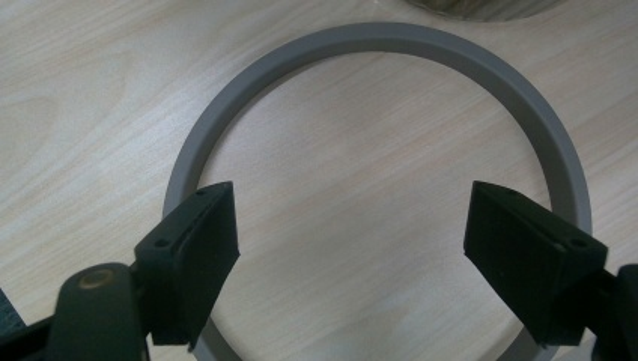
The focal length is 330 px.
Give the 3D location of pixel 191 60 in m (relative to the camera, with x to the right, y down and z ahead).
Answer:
(-0.063, -0.059, 0.161)

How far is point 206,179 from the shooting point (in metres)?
0.17

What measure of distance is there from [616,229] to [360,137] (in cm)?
15.2

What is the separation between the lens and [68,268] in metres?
0.16

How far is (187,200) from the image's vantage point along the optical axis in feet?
0.28

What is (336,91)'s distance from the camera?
16.6 cm

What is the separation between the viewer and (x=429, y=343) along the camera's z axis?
17.6cm

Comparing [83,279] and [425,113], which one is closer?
[83,279]

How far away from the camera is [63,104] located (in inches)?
6.25

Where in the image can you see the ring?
(376, 38)

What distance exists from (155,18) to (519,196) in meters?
0.17

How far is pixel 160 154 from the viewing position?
0.16 metres

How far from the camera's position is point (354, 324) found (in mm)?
173

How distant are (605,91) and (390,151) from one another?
0.12m

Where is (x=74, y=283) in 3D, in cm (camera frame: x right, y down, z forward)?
(-4.7, 2.0, 6.2)

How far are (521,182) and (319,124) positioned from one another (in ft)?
0.37

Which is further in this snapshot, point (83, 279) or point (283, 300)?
point (283, 300)
